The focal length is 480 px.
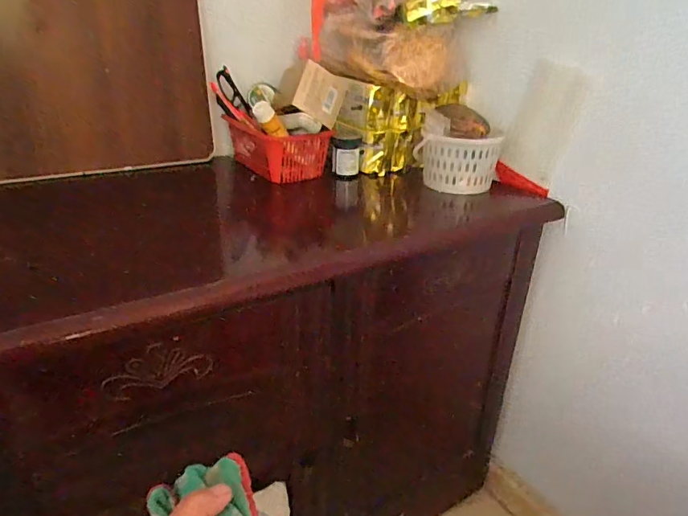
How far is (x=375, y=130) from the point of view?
2.766 feet

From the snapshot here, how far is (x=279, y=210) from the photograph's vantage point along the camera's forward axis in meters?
0.853

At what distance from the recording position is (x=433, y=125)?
0.768m

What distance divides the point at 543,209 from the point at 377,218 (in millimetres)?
299

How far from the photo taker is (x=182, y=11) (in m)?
0.796

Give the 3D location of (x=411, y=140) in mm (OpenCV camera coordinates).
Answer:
(125, -220, 887)

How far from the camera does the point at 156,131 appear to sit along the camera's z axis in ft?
2.896

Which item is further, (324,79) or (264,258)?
(264,258)

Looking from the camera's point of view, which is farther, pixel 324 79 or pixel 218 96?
pixel 218 96

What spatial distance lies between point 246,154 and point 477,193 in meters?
0.413

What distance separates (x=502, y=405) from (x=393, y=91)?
652 mm

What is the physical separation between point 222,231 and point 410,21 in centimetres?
52.9

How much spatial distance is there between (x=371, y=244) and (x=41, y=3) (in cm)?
65.6

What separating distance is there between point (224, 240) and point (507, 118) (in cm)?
59.1

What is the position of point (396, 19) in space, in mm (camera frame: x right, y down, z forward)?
(85, -385, 768)

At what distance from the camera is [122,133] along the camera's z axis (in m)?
0.876

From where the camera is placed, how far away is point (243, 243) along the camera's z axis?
3.245ft

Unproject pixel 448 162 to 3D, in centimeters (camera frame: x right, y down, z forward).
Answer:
(16.9, -15.4, 77.0)

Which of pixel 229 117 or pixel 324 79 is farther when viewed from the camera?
pixel 229 117

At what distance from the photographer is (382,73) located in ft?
2.575

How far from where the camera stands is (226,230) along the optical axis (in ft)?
3.204
